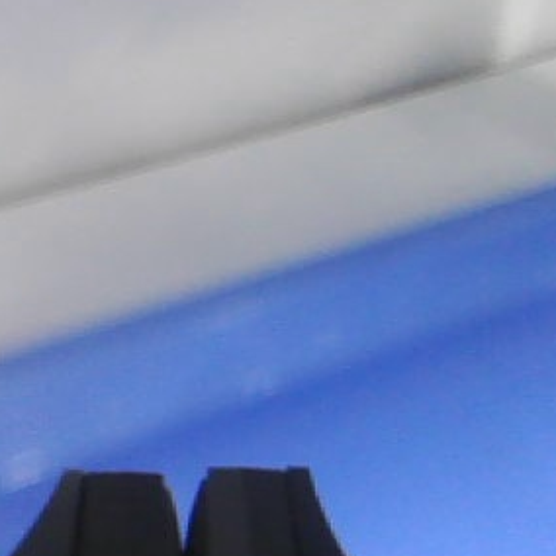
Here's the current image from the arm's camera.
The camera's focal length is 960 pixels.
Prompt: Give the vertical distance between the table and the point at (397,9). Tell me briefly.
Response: It's 4.2 cm up.

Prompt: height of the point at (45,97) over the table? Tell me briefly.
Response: Its height is 4.1 cm.

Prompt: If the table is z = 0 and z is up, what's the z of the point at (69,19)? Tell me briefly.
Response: Its height is 7.2 cm.

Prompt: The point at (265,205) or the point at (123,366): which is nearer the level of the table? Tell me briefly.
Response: The point at (265,205) is lower.

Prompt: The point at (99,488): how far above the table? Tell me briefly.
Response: Its height is 13.7 cm.

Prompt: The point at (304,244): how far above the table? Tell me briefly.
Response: It's 0.0 cm up.

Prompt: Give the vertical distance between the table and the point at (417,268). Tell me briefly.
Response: It's 2.6 cm up.

